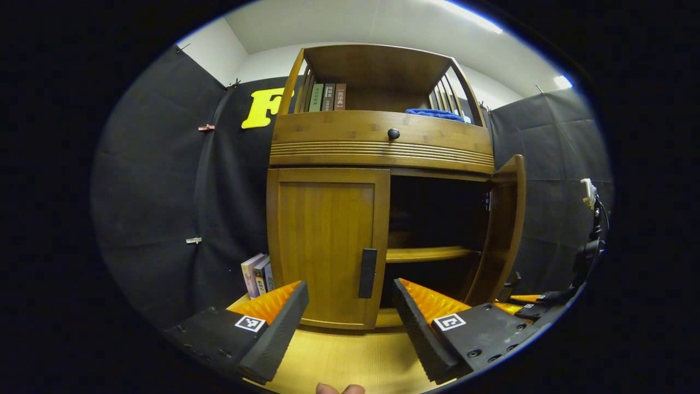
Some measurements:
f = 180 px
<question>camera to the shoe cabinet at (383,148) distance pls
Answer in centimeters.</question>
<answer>It's about 35.7 centimeters away.</answer>
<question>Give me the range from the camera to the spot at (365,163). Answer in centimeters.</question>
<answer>Roughly 36.2 centimeters.</answer>
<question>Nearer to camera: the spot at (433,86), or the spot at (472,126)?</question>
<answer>The spot at (472,126) is in front.</answer>
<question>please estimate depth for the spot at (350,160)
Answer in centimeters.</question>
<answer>That's 36.4 centimeters.</answer>
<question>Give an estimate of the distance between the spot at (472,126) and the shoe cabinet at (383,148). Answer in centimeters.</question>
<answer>Approximately 25.4 centimeters.</answer>
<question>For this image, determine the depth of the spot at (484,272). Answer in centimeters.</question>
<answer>Roughly 30.6 centimeters from the viewpoint.</answer>
